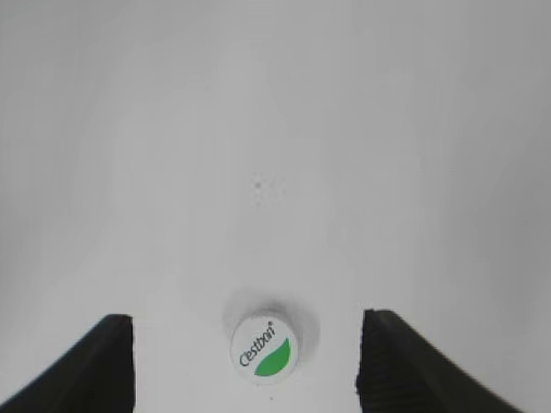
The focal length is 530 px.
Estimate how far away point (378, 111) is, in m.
0.231
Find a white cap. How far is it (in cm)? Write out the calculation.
Pixel: (264, 340)
Opposite edges: (260, 313), (268, 383)
Size in the image = sqrt((268 - 260)**2 + (383 - 313)**2) = 70 px
True size ~ 3.0 cm
Distance from the camera = focal length * true size / size in the image = 530 * 3.0 / 70 = 22.7 cm
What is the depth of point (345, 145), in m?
0.233
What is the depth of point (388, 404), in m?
0.100
